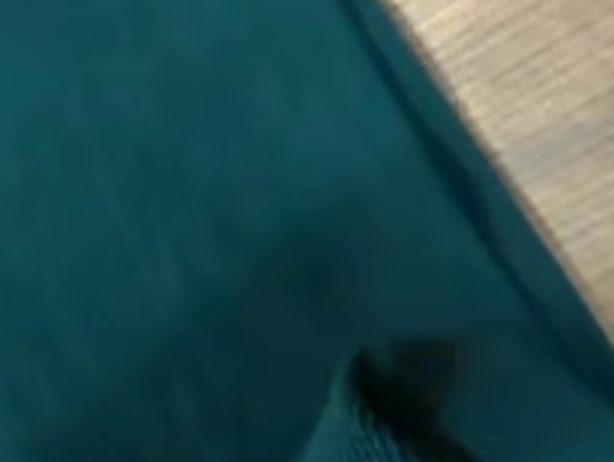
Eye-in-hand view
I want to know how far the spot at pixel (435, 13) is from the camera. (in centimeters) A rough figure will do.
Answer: 16 centimeters.
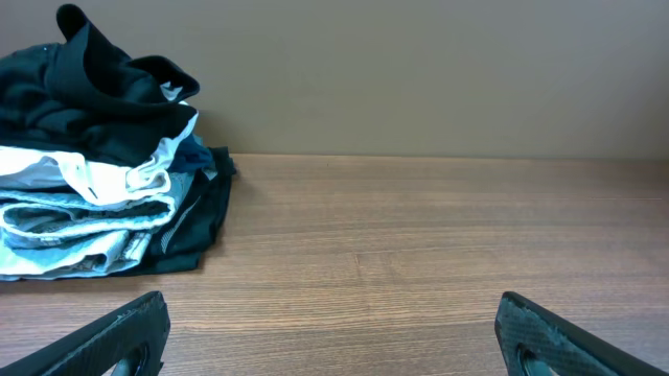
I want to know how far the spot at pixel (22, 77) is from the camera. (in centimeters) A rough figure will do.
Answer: 34 centimeters.
